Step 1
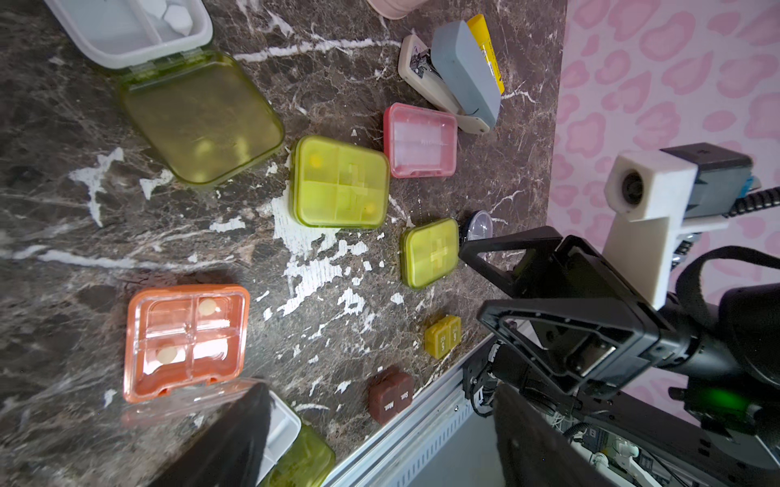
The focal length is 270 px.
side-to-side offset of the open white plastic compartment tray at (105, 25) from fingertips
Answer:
Left 14.2 cm.
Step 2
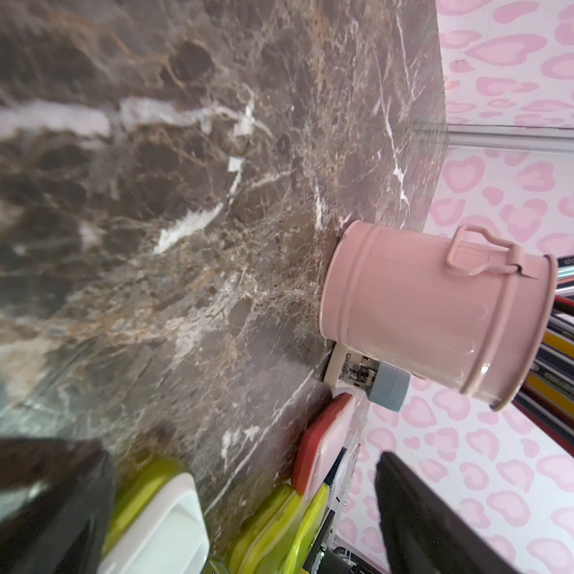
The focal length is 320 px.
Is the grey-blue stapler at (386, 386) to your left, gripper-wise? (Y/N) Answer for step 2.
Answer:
N.
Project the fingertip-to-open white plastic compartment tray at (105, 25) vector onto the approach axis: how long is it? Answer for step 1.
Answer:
11.0 cm.
